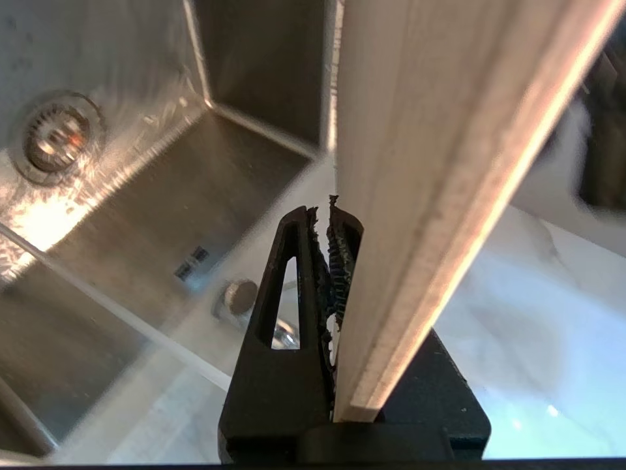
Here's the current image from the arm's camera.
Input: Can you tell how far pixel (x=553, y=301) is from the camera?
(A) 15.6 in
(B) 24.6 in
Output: B
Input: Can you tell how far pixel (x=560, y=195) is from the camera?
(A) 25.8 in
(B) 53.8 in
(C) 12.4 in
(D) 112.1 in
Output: A
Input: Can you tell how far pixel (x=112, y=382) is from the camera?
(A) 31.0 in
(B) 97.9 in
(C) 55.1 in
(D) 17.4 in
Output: D
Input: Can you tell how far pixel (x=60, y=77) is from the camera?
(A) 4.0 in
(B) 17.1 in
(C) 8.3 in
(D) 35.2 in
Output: B
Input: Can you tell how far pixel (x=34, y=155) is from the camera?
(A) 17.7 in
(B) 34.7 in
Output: A
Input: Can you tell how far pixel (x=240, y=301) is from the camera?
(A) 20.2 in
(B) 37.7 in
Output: A
